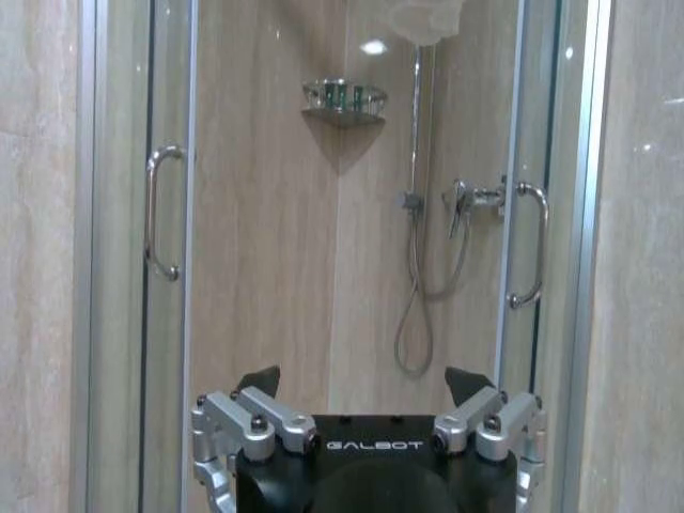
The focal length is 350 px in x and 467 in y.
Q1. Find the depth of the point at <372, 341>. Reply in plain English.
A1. Seen from the camera, the point at <372, 341> lies at a depth of 130.7 cm.

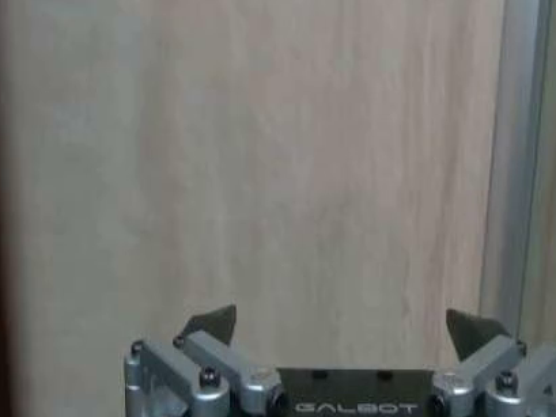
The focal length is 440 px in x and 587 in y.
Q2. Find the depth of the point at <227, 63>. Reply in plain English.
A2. Seen from the camera, the point at <227, 63> lies at a depth of 35.1 cm.

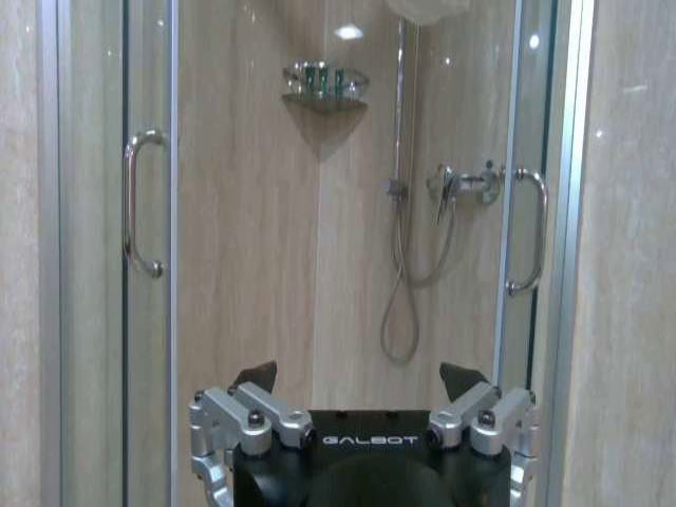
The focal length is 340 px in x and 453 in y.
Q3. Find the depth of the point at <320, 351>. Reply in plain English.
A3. Seen from the camera, the point at <320, 351> lies at a depth of 139.7 cm.

